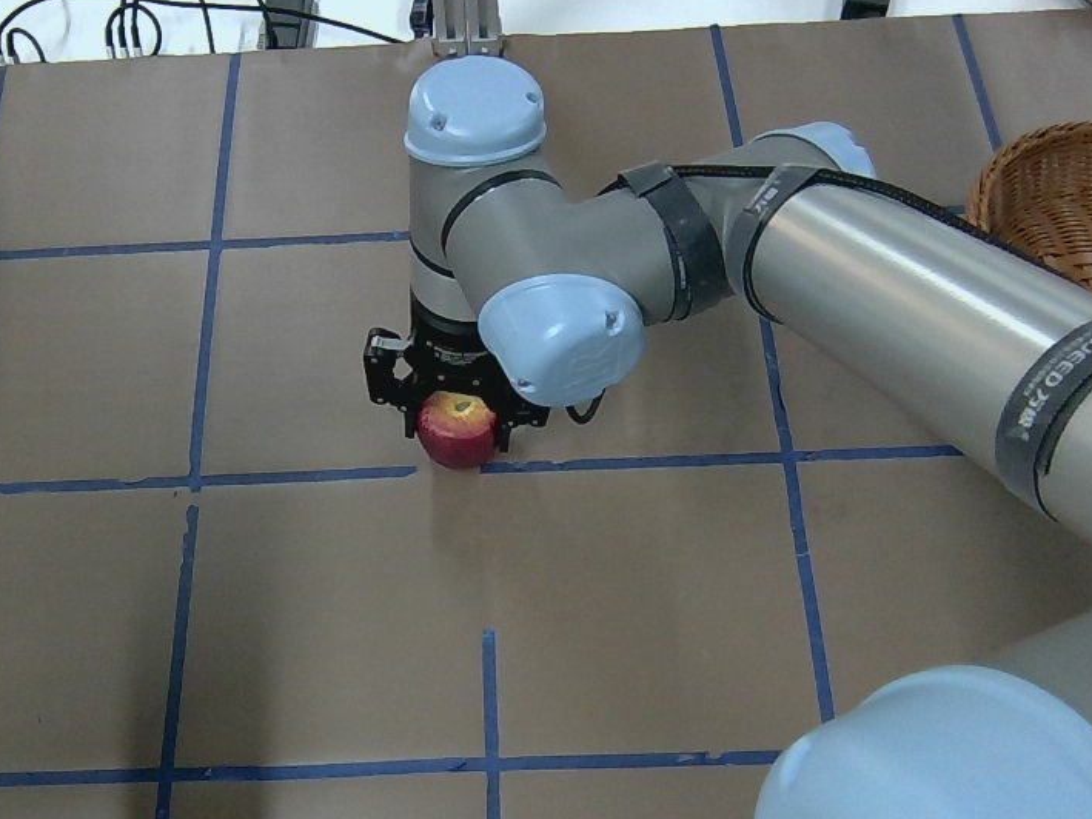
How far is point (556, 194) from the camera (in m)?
0.570
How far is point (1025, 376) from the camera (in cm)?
37.7
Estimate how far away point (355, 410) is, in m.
0.913
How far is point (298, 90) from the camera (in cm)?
106.2
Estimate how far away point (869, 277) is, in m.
0.457
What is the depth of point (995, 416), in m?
0.390
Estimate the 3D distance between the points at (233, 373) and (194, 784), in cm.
34.9
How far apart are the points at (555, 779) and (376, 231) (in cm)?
51.4
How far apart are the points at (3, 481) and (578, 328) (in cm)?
59.0
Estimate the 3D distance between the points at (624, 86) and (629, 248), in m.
0.567
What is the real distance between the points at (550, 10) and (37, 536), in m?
0.794
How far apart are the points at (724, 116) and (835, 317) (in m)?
0.620
